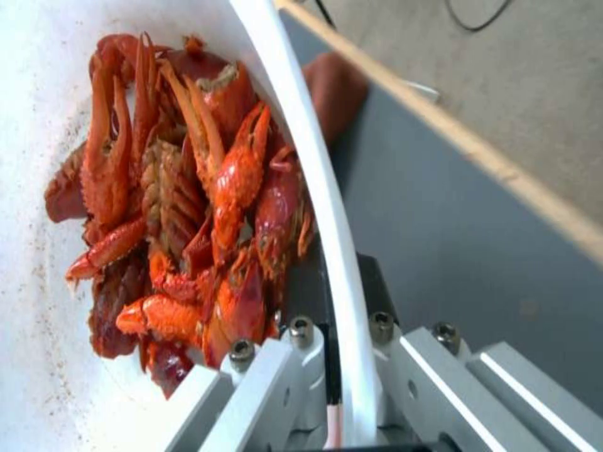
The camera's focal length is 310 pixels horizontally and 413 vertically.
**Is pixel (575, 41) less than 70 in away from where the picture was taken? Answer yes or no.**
Yes

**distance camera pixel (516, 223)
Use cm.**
22.1 cm

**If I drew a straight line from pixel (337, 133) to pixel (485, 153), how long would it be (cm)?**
15.1 cm

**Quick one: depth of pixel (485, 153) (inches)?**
9.4 in

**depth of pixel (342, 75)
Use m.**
0.318 m

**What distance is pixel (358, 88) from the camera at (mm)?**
329 mm

